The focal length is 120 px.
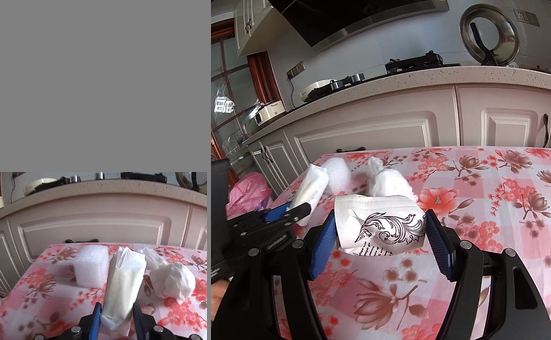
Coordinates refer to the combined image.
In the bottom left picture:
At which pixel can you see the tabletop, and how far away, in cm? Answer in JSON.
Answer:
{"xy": [40, 304], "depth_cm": 20.8}

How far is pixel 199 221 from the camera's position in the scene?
0.33 meters

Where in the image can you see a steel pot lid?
[198, 174]

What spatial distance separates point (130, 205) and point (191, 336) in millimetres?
375

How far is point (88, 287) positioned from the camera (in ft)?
0.78

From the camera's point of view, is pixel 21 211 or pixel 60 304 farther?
pixel 21 211

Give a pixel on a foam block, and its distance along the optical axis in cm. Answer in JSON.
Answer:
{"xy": [92, 268], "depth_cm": 21.5}

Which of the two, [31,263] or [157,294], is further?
[31,263]

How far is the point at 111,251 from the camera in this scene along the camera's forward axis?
360 millimetres

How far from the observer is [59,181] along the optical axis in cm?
53.7

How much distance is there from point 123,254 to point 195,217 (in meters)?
0.37

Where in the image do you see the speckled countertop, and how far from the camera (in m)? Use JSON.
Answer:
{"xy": [118, 187], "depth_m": 0.317}

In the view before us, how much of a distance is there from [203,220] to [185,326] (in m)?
0.38

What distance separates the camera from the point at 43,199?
36.4 centimetres

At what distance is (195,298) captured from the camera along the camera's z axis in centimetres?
18.6

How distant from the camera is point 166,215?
35.2 cm

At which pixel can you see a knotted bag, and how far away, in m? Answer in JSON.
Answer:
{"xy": [173, 281], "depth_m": 0.169}

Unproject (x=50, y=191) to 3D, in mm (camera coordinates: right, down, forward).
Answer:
(-177, -217, 347)

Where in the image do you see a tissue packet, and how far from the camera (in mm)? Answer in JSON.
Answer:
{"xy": [122, 287], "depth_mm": 114}

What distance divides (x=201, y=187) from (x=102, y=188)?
60.6 cm

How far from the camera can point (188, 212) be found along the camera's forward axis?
0.33m

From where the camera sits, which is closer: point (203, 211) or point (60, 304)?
point (60, 304)

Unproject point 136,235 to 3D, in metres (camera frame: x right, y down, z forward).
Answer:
(0.110, -0.074, 0.411)
